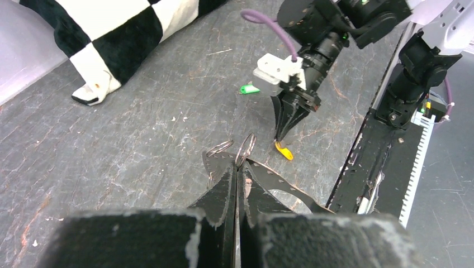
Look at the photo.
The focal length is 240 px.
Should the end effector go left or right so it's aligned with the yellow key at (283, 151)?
My answer: right.
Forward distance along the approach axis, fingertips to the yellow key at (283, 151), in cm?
About 19.4 cm, forward only.
